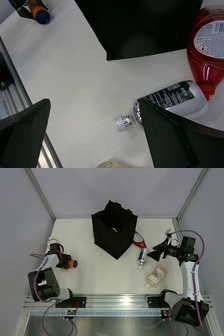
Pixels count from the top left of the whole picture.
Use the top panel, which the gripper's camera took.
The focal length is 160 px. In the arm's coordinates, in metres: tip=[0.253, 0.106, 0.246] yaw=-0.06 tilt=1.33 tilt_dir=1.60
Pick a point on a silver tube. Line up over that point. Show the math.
Silver tube: pixel (171, 99)
Where the gripper would land: (133, 133)
Offset right in the image ~ 0.084 m
Offset up in the image ~ 0.048 m
Image right, in the arm's axes = (cos(yaw), sin(yaw)) = (cos(-0.06), sin(-0.06)) = (0.998, -0.060)
Image up, in the arm's axes = (-sin(yaw), cos(yaw)) = (0.060, 0.998)
Move = offset right * image right + offset up * image up = 0.084 * (0.998, -0.060) + 0.048 * (0.060, 0.998) = (0.087, 0.043) m
Target = tip + move = (0.253, 0.106) + (0.087, 0.043) = (0.340, 0.149) m
Distance to move = sqrt(0.087**2 + 0.043**2) = 0.097 m
Lined up to begin with (within 0.02 m)? 0.097 >= 0.02, so no
